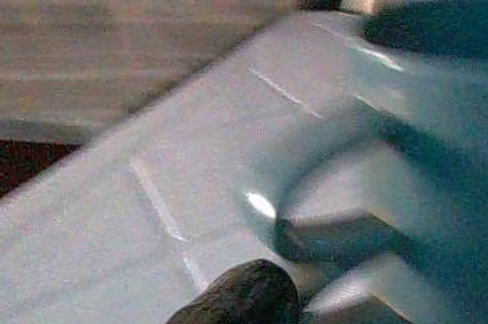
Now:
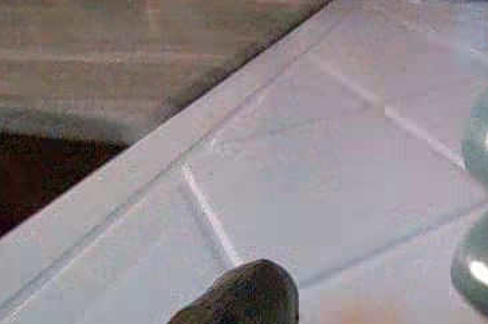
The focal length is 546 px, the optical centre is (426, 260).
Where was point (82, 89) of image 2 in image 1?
[52, 101]
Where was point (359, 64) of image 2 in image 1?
[294, 74]
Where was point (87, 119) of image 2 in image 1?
[55, 125]
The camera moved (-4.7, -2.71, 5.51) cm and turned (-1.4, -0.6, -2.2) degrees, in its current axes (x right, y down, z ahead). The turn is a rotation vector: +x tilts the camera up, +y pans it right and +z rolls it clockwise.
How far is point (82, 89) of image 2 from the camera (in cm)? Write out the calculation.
In image 1: (52, 101)
Lens distortion: small
Without the rotation = (52, 101) rotated by (1.4, 0.6, 2.2) degrees = (64, 73)
Parallax in x = 64 - 82 = -18 px
Pixels from centre = 64 - 426 = -362 px
Depth = (focal length · move right - pixels from centre · move ahead) / parallax = (546 · (-4.7) - (-362) · 5.51) / (-18) = (-2566.2 - (-1994.62)) / (-18) = -571.58 / (-18) = 31.8 cm
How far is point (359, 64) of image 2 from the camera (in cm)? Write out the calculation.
In image 1: (294, 74)
Lens distortion: small
Without the rotation = (294, 74) rotated by (1.4, 0.6, 2.2) degrees = (306, 55)
Parallax in x = 306 - 359 = -53 px
Pixels from centre = 306 - 426 = -120 px
Depth = (focal length · move right - pixels from centre · move ahead) / parallax = (546 · (-4.7) - (-120) · 5.51) / (-53) = (-2566.2 - (-661.2)) / (-53) = -1905 / (-53) = 35.9 cm
